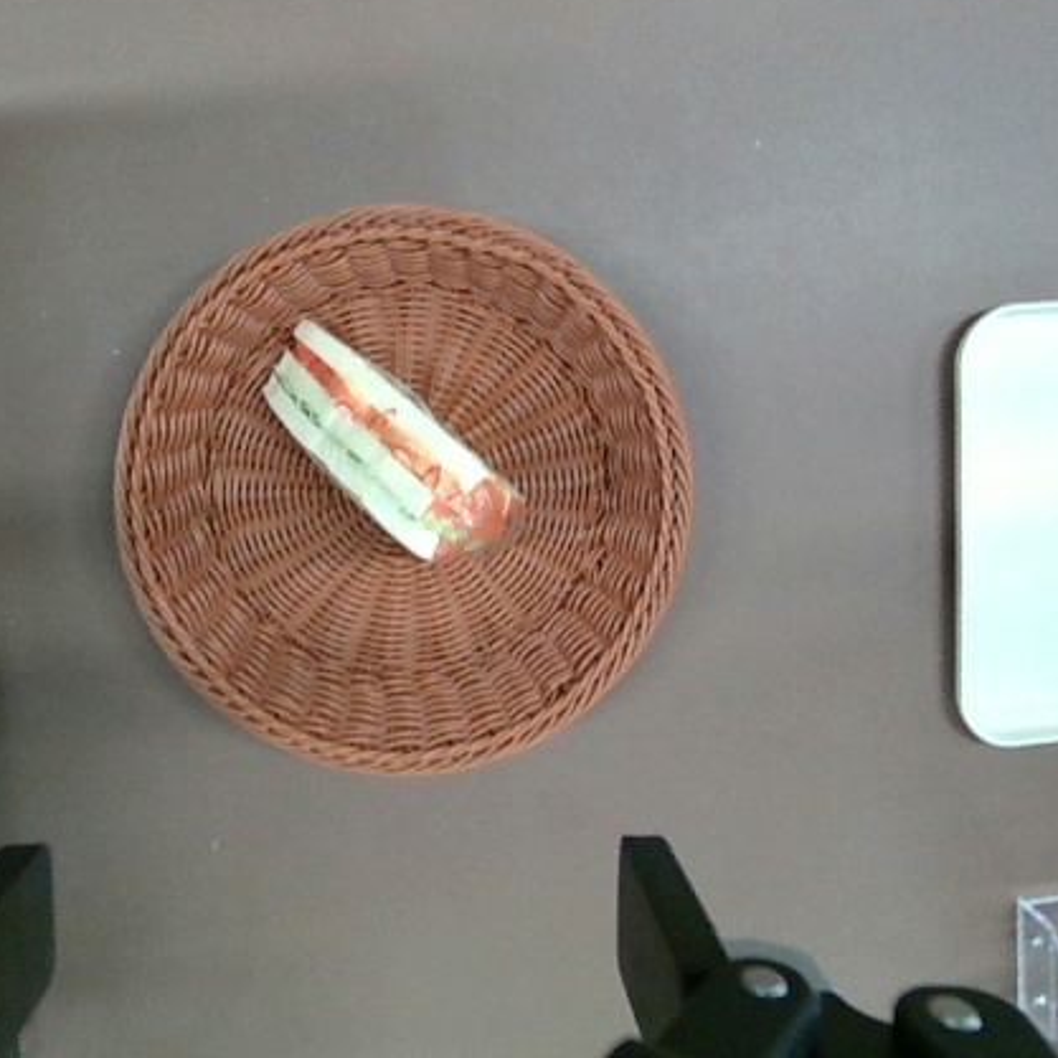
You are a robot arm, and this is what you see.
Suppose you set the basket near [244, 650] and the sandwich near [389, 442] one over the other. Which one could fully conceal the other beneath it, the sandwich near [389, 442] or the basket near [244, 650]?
the basket
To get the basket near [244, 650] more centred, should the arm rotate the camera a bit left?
yes
